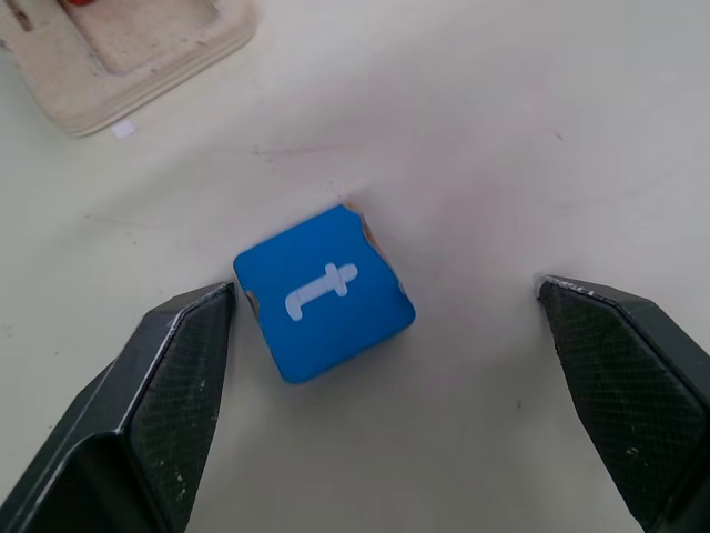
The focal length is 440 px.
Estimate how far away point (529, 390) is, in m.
0.095
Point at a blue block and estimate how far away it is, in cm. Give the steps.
Pixel: (328, 299)
Edge pixels: (291, 229), (354, 355)
Apparent size = sqrt((354 - 291)^2 + (355 - 229)^2) = 141 px
Real size: about 3.2 cm
Depth = focal length * real size / apparent size = 440 * 3.2 / 141 = 10.0 cm
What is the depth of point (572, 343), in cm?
8.4
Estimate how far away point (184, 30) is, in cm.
12.0
